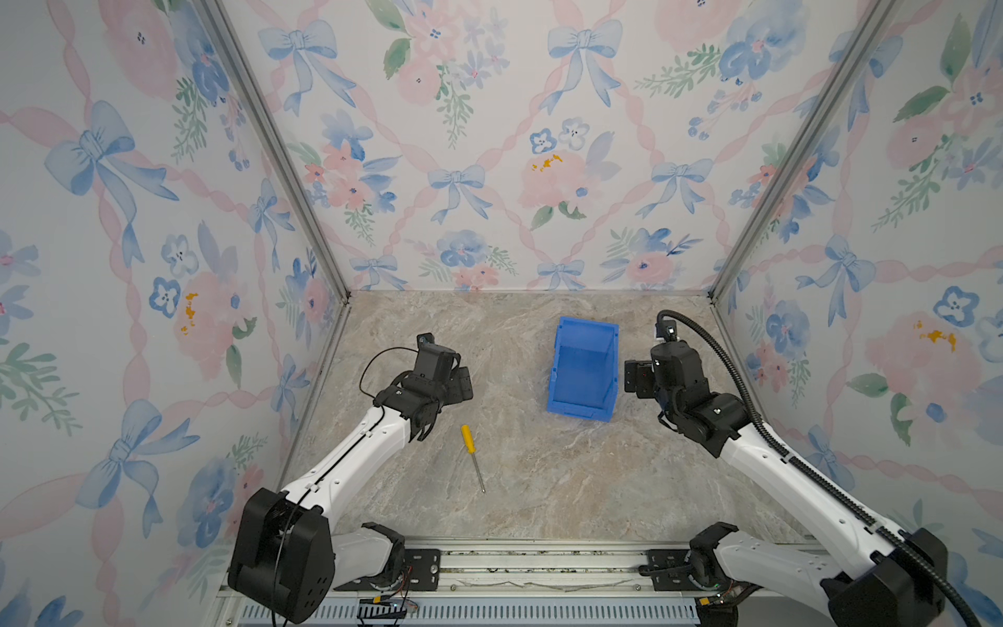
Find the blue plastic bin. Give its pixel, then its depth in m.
(586, 360), 1.064 m
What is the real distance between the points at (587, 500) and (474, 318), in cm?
58.7
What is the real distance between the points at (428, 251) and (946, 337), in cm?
108.8
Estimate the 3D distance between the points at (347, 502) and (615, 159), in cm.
89.8
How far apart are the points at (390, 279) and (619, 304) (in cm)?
71.5
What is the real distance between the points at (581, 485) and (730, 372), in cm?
46.8
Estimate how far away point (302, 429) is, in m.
0.991
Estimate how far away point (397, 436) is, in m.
0.547
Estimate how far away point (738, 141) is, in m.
0.901
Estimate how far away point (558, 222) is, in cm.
106.6
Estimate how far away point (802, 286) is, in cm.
91.0
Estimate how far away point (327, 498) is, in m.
0.438
